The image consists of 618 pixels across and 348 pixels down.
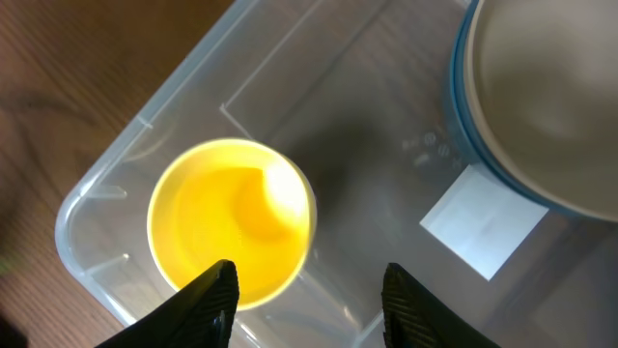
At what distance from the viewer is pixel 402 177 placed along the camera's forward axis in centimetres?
26.0

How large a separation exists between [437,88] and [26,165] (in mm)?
369

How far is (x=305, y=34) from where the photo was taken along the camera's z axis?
10.58 inches

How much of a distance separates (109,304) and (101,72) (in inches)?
8.09

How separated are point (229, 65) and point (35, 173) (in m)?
0.202

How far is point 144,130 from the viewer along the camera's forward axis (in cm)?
27.5

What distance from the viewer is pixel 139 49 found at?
0.912 feet

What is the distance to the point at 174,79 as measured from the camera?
0.275 metres

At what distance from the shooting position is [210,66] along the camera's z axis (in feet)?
0.897

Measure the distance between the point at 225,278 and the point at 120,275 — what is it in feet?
0.774

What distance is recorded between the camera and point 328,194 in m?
0.263

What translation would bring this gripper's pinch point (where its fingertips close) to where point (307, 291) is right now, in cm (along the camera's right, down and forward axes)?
(0.1, 6.5, 16.7)

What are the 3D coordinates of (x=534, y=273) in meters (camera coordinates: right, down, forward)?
(0.185, 0.081, 0.251)

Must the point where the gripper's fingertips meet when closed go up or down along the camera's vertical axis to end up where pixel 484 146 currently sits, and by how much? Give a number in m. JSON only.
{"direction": "up", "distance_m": 0.049}

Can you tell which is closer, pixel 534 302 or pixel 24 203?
pixel 534 302

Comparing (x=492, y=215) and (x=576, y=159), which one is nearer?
(x=576, y=159)

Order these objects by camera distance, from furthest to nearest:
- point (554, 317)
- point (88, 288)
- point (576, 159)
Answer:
point (88, 288)
point (554, 317)
point (576, 159)

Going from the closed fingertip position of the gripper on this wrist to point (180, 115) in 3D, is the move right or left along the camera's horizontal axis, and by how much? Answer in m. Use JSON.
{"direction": "left", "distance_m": 0.110}

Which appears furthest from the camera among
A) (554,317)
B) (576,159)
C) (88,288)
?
(88,288)

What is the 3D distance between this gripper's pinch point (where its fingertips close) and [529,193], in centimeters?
14.9

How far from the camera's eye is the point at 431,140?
25.9cm

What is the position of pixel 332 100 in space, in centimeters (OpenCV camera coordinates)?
(2.2, -6.1, 26.5)

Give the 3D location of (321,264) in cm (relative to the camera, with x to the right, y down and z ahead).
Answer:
(1.2, 7.7, 26.2)

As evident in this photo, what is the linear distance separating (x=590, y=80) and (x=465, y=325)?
0.824 ft

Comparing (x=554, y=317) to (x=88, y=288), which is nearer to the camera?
(x=554, y=317)

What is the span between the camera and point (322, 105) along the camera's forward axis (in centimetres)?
26.6

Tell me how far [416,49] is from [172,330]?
269 millimetres
